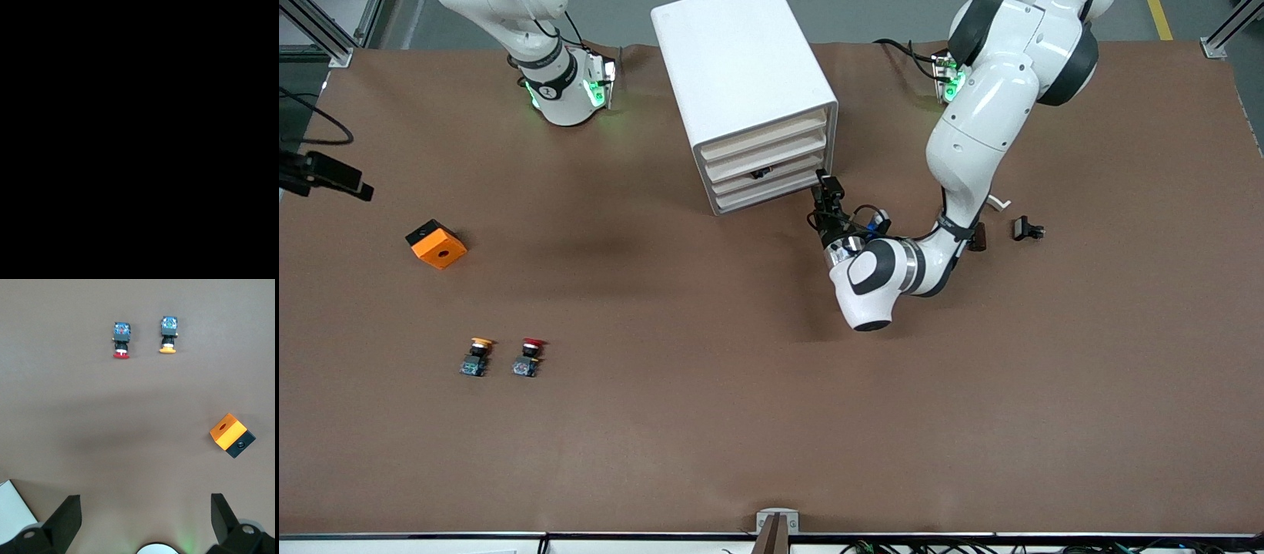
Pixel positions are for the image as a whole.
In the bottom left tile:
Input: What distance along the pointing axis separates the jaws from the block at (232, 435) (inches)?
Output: 13.6 inches
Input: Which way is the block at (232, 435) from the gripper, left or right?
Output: Right
